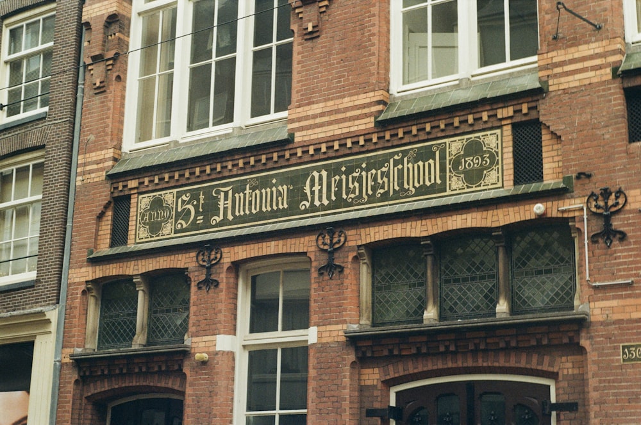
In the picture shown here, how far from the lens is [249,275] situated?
13695 millimetres

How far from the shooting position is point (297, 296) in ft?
43.1

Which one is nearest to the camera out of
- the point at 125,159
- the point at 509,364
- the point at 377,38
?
the point at 509,364

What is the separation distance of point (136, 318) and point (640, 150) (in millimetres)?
7689

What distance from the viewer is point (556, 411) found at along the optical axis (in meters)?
10.5

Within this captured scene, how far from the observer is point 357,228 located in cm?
1234

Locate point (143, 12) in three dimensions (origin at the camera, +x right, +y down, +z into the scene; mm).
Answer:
(-2930, -3319, 16016)

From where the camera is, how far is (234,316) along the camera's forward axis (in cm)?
1349

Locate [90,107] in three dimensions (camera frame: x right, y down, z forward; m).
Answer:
(-3.80, -1.74, 15.95)

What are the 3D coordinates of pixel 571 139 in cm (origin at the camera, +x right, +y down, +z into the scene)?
(284, -83, 1091)

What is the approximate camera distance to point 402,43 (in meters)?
13.1

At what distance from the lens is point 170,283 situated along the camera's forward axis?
47.0 feet

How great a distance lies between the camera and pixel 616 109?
1071 cm

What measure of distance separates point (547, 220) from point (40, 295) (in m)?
8.63

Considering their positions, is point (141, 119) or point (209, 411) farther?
point (141, 119)

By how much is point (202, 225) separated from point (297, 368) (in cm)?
263

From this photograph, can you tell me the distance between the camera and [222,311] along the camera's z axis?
43.8 feet

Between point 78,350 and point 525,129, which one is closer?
point 525,129

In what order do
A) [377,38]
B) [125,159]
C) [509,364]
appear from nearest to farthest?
[509,364], [377,38], [125,159]

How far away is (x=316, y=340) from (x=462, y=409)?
2159 mm

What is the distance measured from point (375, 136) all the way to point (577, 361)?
12.9 ft

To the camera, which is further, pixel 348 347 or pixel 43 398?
pixel 43 398

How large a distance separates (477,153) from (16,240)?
29.5ft
